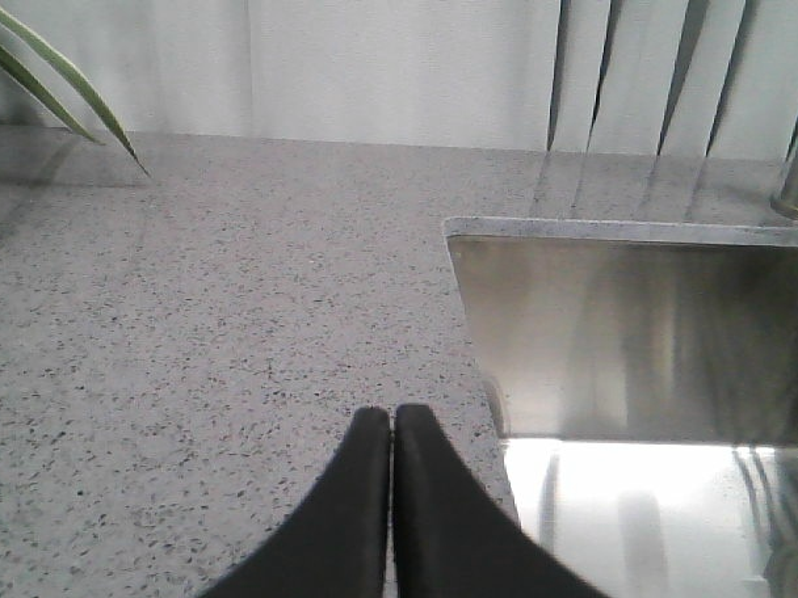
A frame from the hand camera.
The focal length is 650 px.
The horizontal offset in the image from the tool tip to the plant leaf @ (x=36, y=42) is 0.214 meters left.
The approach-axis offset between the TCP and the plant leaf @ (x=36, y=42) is 0.337 meters.
